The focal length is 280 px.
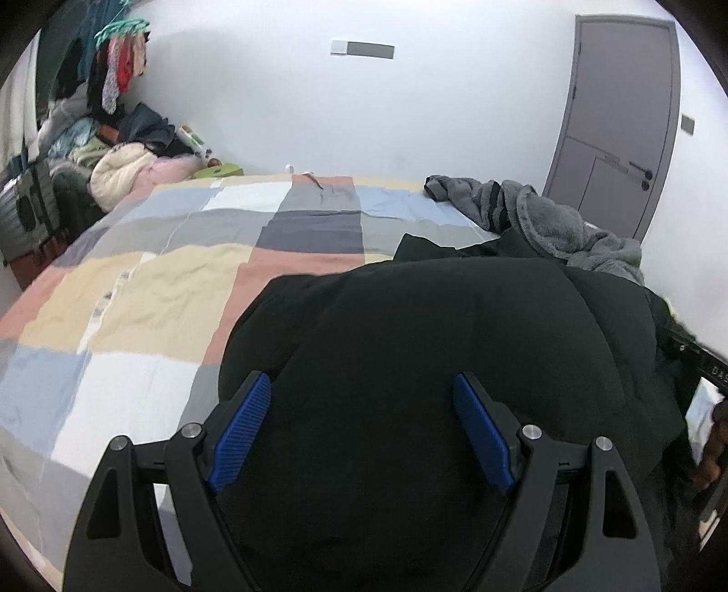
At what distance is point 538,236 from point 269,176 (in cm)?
67.7

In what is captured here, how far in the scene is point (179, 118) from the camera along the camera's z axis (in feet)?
3.815

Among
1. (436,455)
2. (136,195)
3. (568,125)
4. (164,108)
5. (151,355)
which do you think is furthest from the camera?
(568,125)

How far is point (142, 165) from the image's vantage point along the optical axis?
0.985 m

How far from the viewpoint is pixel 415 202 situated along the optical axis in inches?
25.07

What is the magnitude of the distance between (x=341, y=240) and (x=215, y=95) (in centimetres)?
149.6

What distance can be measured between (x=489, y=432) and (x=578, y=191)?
6.358 feet

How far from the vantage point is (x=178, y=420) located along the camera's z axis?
8.07 inches

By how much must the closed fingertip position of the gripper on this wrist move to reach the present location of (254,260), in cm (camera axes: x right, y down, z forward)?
(-15.9, -9.3, 26.6)

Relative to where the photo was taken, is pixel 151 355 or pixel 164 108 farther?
pixel 164 108

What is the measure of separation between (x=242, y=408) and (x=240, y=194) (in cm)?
63.1

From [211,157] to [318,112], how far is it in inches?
27.21

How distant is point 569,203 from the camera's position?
1.373 m

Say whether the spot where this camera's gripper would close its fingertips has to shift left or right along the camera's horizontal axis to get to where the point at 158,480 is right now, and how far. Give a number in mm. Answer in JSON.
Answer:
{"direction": "left", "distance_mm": 58}

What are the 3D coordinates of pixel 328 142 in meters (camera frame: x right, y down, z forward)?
(-0.186, -0.904, 1.424)

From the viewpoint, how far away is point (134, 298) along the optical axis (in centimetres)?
30.3

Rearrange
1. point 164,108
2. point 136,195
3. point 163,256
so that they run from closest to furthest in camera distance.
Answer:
point 163,256, point 136,195, point 164,108

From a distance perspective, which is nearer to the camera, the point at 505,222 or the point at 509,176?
the point at 505,222

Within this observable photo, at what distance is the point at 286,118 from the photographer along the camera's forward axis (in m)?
1.302

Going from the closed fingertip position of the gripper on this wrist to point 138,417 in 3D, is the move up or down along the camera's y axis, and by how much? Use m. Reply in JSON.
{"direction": "down", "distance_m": 0.082}

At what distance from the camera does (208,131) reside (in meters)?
1.270

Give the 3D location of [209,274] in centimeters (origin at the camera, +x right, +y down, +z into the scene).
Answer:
(-21.7, -3.6, 35.9)

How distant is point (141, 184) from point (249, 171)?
0.680m

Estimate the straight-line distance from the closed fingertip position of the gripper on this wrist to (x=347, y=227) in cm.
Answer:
40.8

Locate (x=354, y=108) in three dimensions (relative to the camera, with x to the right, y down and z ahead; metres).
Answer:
(-0.033, -1.063, 1.299)

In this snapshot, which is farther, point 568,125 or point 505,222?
point 568,125

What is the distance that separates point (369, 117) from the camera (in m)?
1.337
